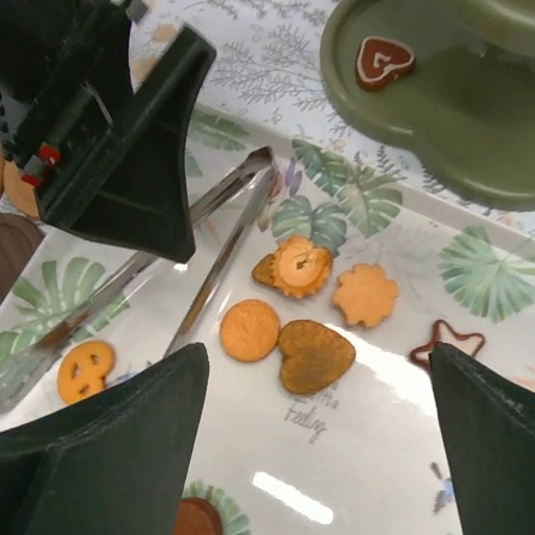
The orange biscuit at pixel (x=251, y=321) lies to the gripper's left.
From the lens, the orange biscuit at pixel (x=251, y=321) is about 326 millimeters away.
